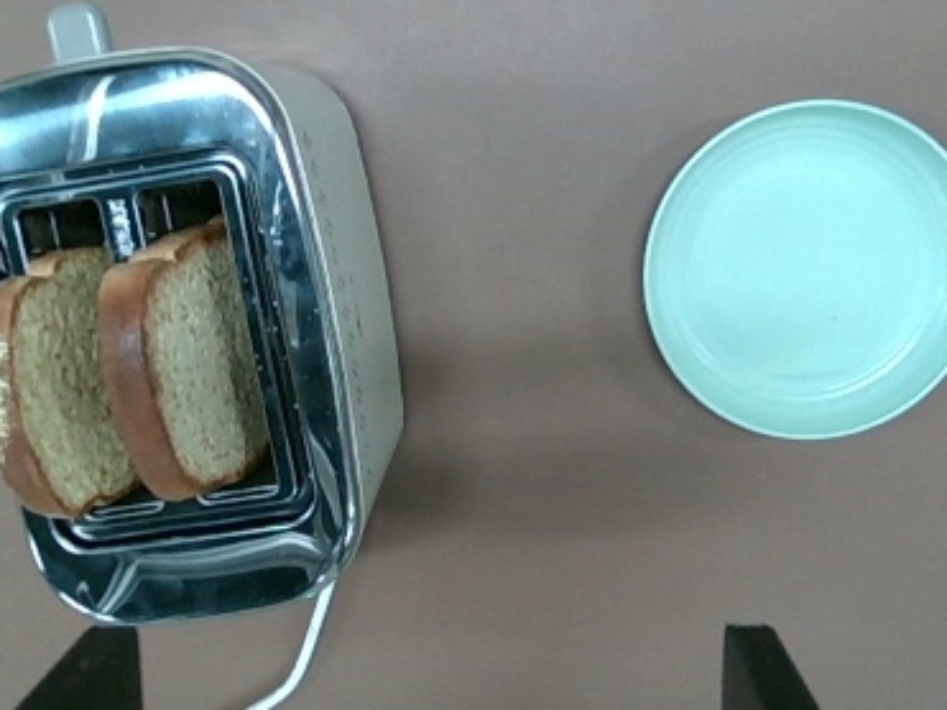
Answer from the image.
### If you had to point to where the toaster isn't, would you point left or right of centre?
right

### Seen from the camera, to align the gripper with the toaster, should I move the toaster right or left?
right

